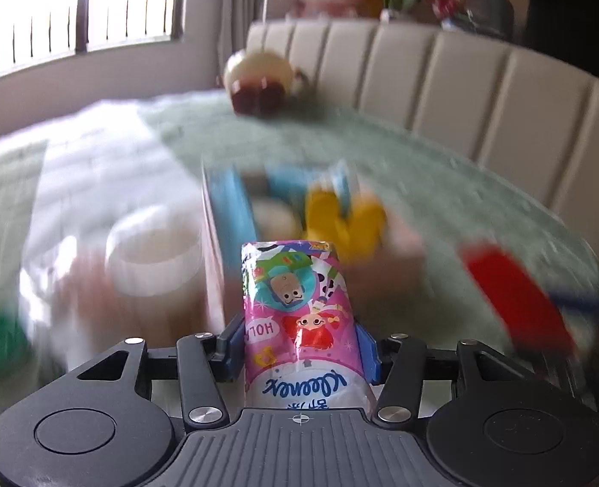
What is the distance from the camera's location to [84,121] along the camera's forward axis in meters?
0.831

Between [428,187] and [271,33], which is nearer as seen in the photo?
[428,187]

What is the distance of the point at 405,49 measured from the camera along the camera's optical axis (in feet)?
2.140

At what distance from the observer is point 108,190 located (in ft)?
1.512

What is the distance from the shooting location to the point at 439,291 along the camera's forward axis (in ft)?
1.077

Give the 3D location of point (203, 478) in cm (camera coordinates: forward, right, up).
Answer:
(4.2, -1.6, -4.0)

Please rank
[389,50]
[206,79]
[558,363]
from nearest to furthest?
[558,363] < [389,50] < [206,79]

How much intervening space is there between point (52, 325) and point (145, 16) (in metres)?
2.114

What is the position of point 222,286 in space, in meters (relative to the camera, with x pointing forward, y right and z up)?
(0.240, -0.059, -0.033)

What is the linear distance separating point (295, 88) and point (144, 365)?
3.566 feet

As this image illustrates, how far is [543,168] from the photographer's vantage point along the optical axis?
1.549 feet

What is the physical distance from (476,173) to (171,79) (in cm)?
192.8

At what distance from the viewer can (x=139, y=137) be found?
2.246ft

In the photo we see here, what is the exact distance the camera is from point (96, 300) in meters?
0.244

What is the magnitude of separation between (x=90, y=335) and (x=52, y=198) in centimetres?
34.3

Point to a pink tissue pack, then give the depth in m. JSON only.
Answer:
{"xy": [301, 317], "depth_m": 0.127}

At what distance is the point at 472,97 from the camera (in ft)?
1.832

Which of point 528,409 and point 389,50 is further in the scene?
point 389,50
